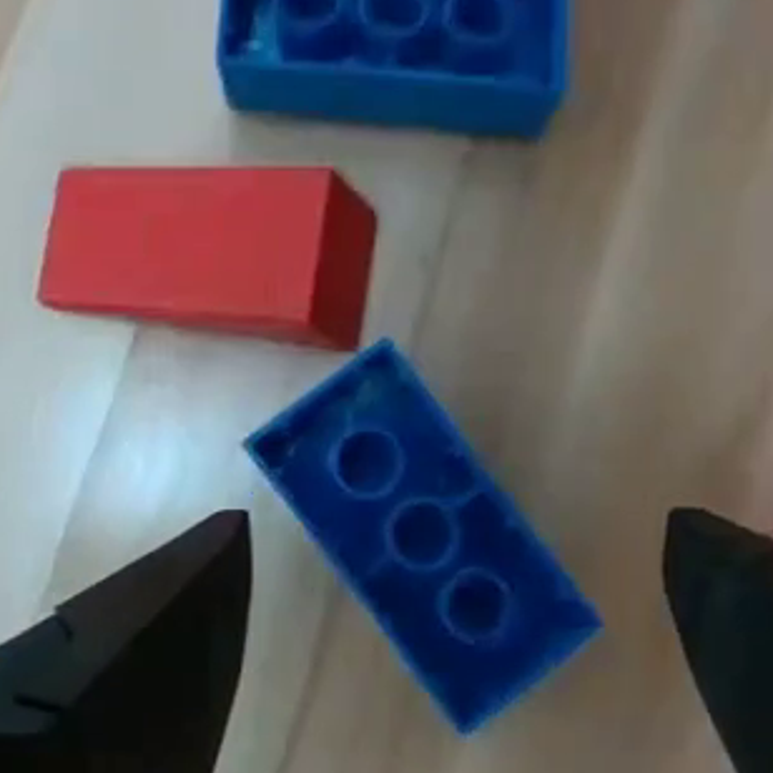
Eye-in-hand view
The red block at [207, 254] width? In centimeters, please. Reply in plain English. I'd estimate 3.0 cm.
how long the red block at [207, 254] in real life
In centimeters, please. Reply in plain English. Looks like 6.4 cm.
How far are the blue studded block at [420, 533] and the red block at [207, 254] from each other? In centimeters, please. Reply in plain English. About 6.4 cm apart.
